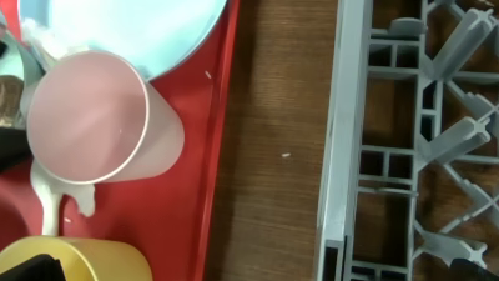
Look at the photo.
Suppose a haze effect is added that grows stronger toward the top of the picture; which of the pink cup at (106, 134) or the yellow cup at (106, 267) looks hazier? the pink cup
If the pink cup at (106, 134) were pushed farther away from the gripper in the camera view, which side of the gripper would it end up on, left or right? left
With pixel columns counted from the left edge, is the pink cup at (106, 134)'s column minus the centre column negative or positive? negative
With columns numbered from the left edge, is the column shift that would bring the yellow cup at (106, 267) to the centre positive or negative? positive
